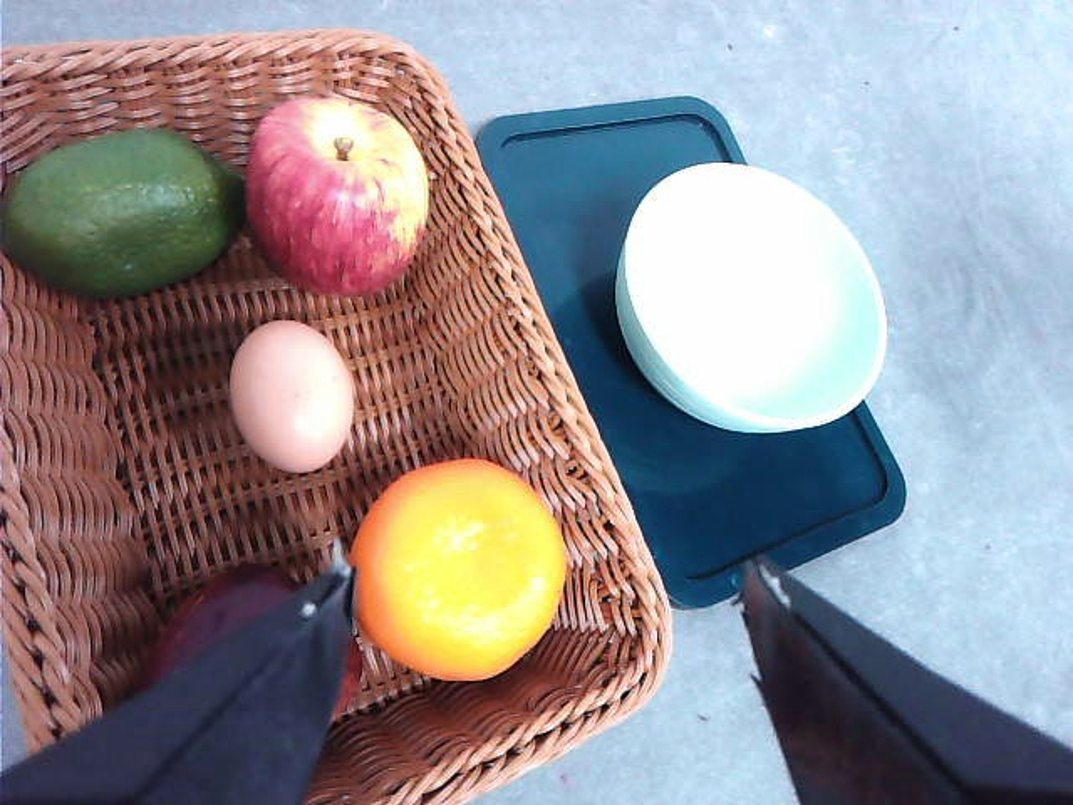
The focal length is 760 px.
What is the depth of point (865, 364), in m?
0.373
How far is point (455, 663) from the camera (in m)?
0.258
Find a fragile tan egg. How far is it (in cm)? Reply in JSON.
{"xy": [292, 396], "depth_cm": 27.7}
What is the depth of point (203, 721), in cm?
8.1
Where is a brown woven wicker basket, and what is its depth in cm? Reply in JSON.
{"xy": [101, 485], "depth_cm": 27.1}
